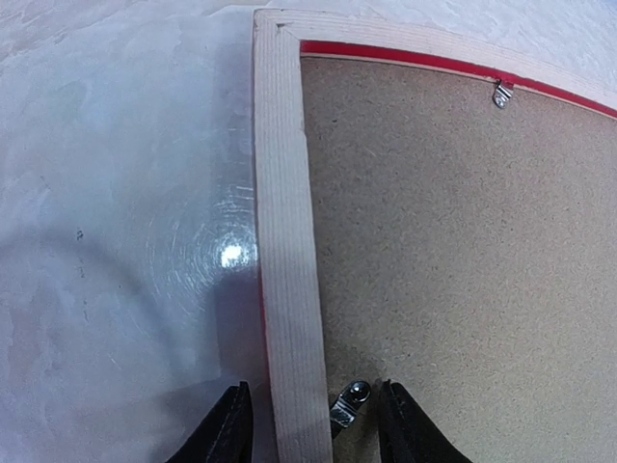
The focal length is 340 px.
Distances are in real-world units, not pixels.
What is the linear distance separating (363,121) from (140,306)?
3.87 inches

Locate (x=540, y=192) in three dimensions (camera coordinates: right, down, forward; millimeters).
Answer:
(100, -17, 124)

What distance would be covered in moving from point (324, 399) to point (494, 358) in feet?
0.214

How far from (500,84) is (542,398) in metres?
0.141

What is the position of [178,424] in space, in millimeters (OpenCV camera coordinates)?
(-43, 63, 94)

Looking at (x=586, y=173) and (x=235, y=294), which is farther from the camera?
(x=586, y=173)

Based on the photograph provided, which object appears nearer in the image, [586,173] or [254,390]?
[254,390]

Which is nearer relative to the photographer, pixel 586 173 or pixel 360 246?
pixel 360 246

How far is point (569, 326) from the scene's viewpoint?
4.59 inches

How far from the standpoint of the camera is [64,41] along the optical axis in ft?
0.354

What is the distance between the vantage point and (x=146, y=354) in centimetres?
9.7

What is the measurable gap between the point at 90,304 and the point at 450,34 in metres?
0.177

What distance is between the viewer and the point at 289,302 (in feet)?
0.298

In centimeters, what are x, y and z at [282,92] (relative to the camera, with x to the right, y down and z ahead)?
(-0.8, -4.4, 10.0)

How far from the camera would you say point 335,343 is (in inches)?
4.06

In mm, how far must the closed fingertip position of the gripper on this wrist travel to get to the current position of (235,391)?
24

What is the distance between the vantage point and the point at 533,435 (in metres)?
0.109

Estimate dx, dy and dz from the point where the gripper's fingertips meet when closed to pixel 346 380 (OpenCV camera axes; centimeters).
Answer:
(1.1, -0.4, 0.7)

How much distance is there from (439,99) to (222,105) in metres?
0.083

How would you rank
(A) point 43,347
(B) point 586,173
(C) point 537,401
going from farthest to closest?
(B) point 586,173, (C) point 537,401, (A) point 43,347

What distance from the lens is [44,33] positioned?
0.351 ft

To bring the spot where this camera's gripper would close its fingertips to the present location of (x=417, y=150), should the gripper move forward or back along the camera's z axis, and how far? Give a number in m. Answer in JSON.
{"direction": "forward", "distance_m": 0.022}

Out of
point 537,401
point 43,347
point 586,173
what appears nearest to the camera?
point 43,347

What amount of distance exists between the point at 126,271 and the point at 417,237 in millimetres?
98

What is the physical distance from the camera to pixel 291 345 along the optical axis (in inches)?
3.52

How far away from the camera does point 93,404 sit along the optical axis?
8.9 cm

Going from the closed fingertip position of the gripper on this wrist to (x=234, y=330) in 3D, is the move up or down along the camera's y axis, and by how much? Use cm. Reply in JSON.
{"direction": "up", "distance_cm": 2.0}
